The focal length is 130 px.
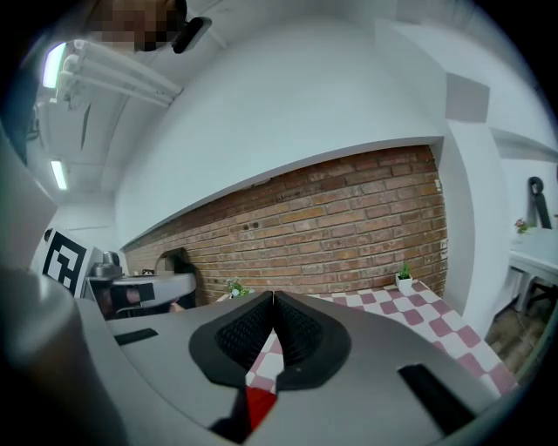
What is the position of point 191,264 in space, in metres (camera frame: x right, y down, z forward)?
(-0.701, 0.309, 0.977)

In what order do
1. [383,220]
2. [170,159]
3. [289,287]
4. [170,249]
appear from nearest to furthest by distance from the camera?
[383,220] < [289,287] < [170,159] < [170,249]

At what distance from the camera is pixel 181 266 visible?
93.7 centimetres

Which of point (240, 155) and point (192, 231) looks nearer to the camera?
point (240, 155)

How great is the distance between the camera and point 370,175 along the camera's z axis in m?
0.525

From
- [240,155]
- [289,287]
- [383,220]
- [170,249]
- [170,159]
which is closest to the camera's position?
[383,220]

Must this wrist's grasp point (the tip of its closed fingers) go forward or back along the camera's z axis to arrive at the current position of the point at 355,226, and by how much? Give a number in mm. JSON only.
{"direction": "forward", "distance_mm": 467}

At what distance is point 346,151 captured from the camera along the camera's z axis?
473 millimetres

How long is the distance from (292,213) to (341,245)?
11.51 inches

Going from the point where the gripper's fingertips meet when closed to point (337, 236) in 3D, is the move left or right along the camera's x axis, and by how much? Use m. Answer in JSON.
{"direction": "right", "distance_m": 0.312}

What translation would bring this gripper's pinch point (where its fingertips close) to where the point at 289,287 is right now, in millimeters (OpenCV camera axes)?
(91, 288, 608)

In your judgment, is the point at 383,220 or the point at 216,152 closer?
the point at 383,220

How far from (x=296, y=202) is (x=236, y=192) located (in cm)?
38.6

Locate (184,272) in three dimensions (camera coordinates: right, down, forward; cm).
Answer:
(-74.9, 36.9, 93.4)

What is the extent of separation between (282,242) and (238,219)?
0.310m

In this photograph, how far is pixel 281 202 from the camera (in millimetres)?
697

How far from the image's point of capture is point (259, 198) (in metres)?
0.741

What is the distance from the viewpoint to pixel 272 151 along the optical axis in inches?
21.58

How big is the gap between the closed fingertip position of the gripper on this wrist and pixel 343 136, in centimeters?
60.8

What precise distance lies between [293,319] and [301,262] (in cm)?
62.2

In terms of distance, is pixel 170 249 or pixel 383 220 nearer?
pixel 383 220

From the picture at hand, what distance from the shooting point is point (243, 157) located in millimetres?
603

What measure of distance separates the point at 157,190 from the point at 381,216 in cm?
168.0

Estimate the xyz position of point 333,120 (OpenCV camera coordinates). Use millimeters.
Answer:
(247, -454, 442)

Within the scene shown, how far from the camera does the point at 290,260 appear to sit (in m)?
0.702

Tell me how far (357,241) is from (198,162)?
101.9 centimetres

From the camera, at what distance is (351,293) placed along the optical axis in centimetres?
57.4
